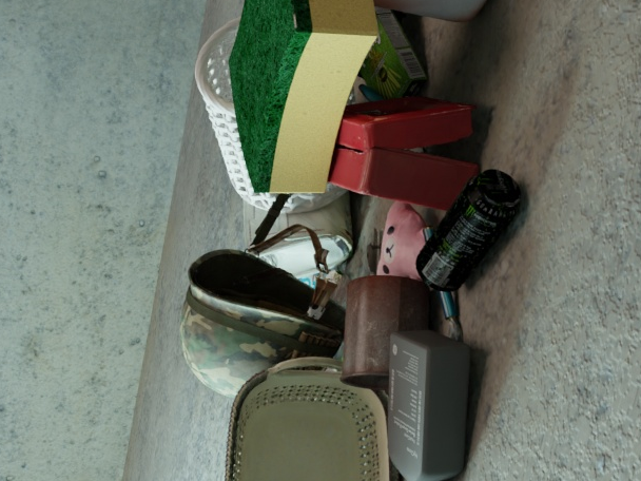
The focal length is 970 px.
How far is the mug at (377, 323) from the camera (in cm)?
101.6
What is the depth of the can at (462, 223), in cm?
89.3
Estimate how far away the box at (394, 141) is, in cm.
99.2
